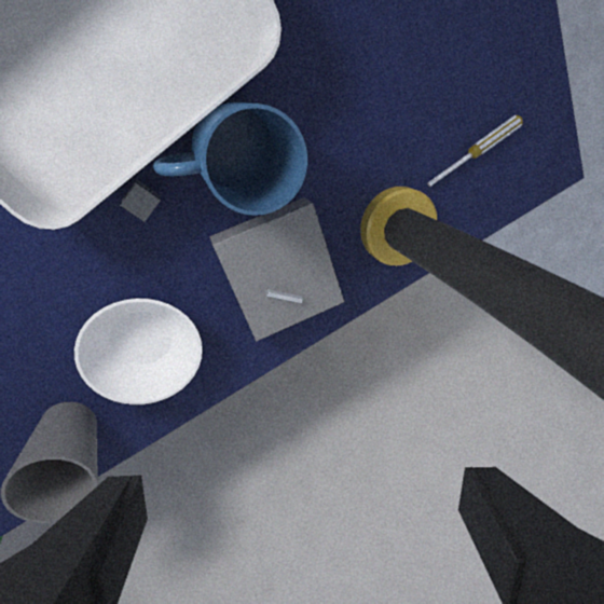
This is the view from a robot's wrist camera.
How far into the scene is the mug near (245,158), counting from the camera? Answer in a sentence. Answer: The depth at the mug near (245,158) is 17.9 inches.
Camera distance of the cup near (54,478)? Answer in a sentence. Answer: The depth of the cup near (54,478) is 18.9 inches.
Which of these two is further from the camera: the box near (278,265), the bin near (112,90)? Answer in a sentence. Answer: In this photo, of the box near (278,265) and the bin near (112,90), the more distant one is the box.
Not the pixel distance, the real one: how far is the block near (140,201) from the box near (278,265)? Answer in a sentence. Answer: The box near (278,265) lies at a distance from the block near (140,201) of about 5.9 inches.
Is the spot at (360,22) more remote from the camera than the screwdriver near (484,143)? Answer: nope
